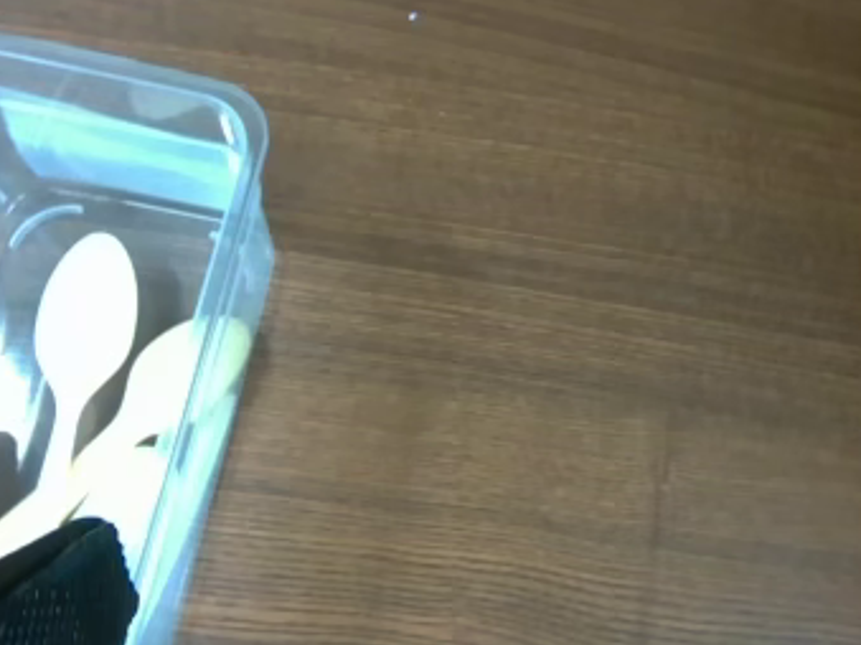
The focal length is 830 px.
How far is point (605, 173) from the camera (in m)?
0.388
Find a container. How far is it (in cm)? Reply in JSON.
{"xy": [29, 146], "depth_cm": 31.5}
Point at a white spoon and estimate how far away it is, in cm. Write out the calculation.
Pixel: (90, 293)
Endpoints: (38, 365), (117, 366)
Span in the image = sqrt((117 - 38)**2 + (366 - 365)**2) = 79 px
Real span ~ 3.0 cm
Distance from the camera = focal length * real span / span in the image = 830 * 3.0 / 79 = 31.5 cm
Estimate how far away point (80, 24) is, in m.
0.379
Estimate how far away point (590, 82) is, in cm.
40.4
